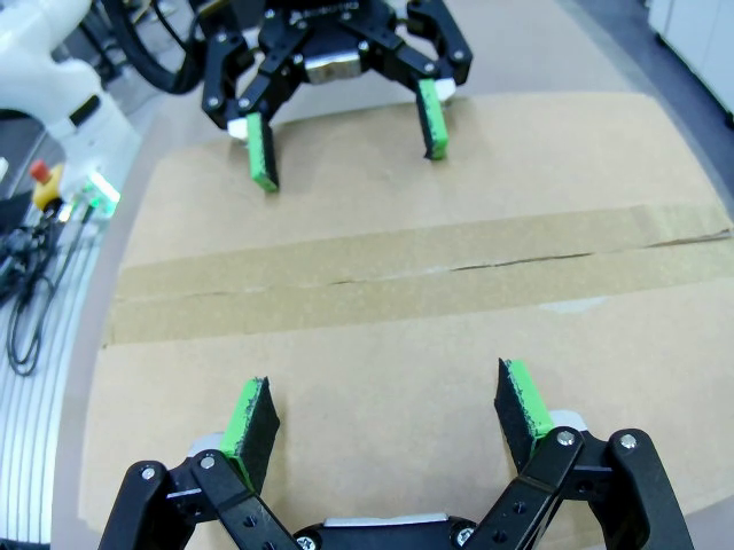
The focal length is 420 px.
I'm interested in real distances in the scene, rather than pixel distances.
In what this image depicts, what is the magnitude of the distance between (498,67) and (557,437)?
447 mm

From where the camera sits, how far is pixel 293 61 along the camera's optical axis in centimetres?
21.0

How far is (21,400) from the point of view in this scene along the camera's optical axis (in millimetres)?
467

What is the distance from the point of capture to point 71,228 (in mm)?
597

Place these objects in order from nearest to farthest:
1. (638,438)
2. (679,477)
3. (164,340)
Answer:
(638,438) < (679,477) < (164,340)

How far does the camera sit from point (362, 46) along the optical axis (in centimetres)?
21.0

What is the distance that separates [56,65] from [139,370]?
0.497m

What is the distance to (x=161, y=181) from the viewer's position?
0.246 meters

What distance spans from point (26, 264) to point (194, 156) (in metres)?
0.615

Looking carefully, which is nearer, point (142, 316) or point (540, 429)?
point (540, 429)

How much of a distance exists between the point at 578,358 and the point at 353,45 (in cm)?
19.7

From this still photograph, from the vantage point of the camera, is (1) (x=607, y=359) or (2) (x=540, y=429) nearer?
(2) (x=540, y=429)

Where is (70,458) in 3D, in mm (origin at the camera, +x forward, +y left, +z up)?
(269, 253, -149)

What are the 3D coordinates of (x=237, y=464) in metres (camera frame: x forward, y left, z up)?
(0.106, 0.037, -0.051)

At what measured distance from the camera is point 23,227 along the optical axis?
2.043 ft

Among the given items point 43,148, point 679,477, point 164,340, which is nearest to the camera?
point 679,477

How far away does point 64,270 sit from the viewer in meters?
0.568

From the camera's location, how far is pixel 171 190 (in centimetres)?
23.8

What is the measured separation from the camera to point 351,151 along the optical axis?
226 mm

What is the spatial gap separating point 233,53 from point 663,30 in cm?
258.6

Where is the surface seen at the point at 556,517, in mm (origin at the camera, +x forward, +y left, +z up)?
(119, -65, -81)

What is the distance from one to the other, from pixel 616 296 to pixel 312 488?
0.479 ft
